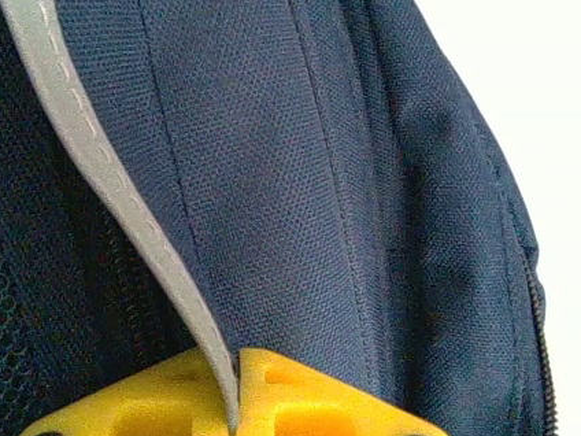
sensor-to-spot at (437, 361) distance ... 5.6in
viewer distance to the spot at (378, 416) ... 2.8in
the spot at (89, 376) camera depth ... 3.6in
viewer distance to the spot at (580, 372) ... 15.6in
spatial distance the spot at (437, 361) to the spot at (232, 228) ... 2.8in
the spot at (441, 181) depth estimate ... 5.7in
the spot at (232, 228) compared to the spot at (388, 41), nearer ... the spot at (232, 228)
